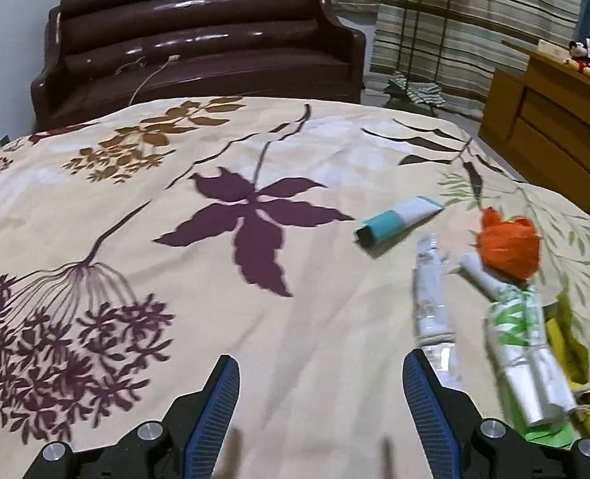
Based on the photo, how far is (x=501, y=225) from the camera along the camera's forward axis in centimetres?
19.4

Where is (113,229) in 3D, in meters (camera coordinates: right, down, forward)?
(-0.130, -0.010, 0.228)

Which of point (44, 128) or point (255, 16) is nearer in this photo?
point (44, 128)

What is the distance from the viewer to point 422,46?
6.497 feet

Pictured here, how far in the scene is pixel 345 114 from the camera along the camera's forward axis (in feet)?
1.475

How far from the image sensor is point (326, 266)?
204 mm

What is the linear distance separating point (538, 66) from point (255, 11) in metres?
1.739

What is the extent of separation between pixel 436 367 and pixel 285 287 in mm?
91

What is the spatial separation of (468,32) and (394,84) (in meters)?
0.672

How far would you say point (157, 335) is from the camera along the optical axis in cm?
16.4

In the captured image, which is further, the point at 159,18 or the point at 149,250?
the point at 159,18

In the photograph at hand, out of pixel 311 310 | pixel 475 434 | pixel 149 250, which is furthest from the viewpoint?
pixel 149 250

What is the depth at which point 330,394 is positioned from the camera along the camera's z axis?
144 mm

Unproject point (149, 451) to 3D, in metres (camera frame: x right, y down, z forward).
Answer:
(-0.034, 0.047, 0.064)

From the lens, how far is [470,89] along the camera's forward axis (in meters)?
2.052

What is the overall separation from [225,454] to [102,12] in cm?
243.6

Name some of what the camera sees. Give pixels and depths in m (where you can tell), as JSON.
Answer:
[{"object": "clear wrapper", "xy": [434, 303]}, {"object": "floral tablecloth", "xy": [99, 234], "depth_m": 0.223}, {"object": "green-and-white packet", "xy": [524, 348], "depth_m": 0.136}, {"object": "orange wad", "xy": [512, 249], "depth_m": 0.180}, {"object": "brown sofa", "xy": [202, 46], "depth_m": 1.877}]

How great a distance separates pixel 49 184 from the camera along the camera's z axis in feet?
0.939
